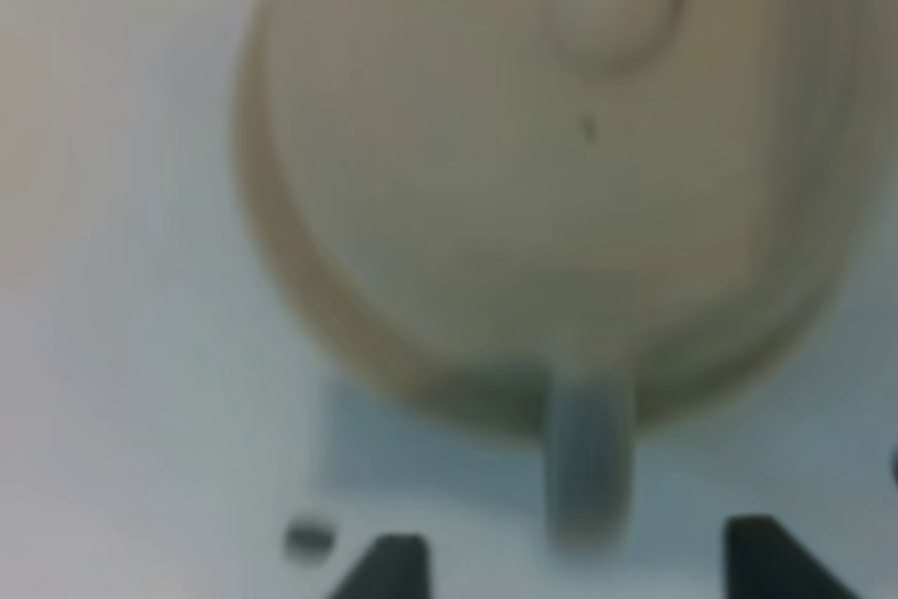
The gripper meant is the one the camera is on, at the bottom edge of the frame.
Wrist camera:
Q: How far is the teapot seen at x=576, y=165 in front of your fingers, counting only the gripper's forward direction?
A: 9.4 cm
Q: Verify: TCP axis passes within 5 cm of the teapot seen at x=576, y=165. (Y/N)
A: Y
